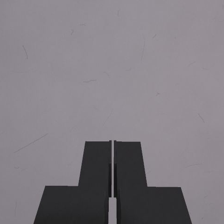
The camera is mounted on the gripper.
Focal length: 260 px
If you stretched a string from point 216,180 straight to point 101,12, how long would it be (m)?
0.189
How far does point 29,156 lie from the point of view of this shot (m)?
0.226
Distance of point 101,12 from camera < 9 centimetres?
No
